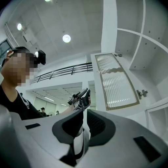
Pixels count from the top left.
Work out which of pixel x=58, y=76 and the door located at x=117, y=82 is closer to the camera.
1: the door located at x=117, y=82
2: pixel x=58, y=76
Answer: 1
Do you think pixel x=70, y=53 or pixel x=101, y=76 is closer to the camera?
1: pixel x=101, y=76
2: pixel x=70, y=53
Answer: 1
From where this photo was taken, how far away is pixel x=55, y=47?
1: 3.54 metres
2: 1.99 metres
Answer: 1
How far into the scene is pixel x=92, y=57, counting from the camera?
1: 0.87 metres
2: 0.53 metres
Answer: 2
